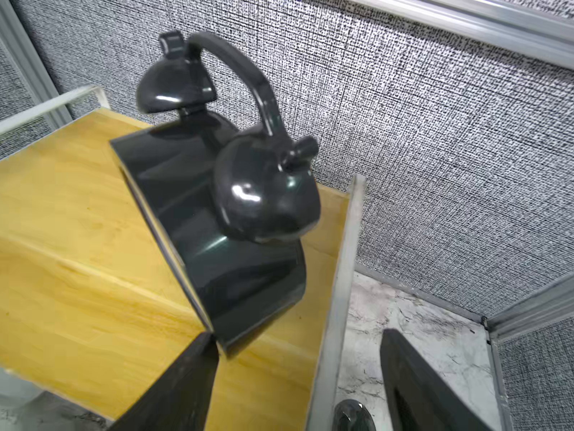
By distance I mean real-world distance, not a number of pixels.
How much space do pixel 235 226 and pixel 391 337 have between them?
6.8 centimetres

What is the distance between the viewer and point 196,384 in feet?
0.27

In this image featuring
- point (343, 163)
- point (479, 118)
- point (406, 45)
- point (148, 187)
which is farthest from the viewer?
point (343, 163)

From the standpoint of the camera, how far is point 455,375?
464mm

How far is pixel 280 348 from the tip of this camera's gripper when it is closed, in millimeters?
57

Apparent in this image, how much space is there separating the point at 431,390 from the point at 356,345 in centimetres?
46.5

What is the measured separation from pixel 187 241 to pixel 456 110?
1.302 feet

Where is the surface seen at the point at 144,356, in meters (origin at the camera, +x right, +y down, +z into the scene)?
(-0.077, 0.071, 0.137)

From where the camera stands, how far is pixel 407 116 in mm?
360

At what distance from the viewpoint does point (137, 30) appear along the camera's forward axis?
0.45 m

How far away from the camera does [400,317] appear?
52.1 cm

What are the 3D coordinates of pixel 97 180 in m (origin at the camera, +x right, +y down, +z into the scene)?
(-0.155, -0.027, 0.205)

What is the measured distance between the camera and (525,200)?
1.212ft

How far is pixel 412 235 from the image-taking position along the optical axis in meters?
0.50

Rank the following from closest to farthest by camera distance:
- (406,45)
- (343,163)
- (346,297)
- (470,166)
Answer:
(346,297) < (406,45) < (470,166) < (343,163)

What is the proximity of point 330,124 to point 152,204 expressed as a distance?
0.38m

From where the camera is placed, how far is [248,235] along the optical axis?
8.4 cm

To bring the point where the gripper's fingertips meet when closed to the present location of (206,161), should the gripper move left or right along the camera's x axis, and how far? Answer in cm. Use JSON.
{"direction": "left", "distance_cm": 3.6}

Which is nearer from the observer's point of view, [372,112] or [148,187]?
[148,187]

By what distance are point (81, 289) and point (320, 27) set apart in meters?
0.38

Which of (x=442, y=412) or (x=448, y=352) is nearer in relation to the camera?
(x=442, y=412)

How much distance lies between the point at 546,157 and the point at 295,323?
42.3cm

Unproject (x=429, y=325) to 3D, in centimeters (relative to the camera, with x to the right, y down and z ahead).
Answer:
(31.5, 22.4, 51.9)

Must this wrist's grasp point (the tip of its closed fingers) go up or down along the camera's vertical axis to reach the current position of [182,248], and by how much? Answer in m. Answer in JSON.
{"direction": "up", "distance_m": 0.038}

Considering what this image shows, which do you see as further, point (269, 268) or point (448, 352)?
point (448, 352)

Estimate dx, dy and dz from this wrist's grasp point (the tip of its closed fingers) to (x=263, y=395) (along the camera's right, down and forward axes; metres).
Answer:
(-0.018, 0.042, 0.036)

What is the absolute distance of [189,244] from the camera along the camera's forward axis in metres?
0.09
